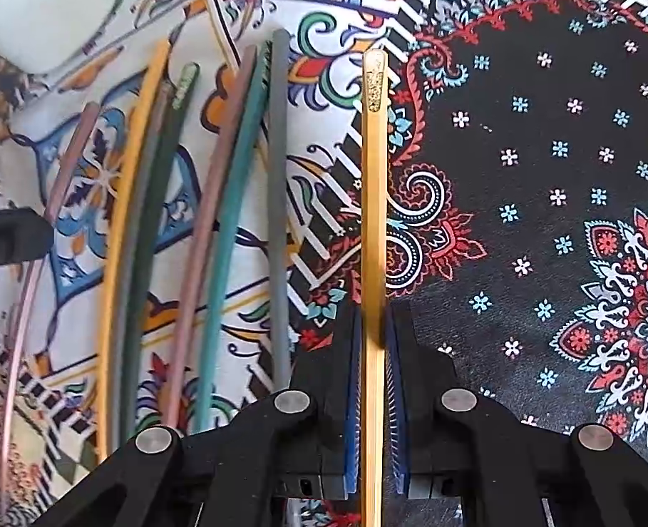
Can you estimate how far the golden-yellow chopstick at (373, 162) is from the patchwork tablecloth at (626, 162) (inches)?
Estimated: 3.9 inches.
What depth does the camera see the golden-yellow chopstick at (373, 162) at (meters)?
Around 0.126 meters.
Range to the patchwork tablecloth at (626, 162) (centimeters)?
Roughly 13.4 centimeters from the viewpoint.
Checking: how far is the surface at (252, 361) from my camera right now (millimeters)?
Somewhere near 154 millimeters.
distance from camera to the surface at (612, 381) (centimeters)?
12.6 centimeters, roughly.
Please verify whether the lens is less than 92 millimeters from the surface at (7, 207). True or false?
False.
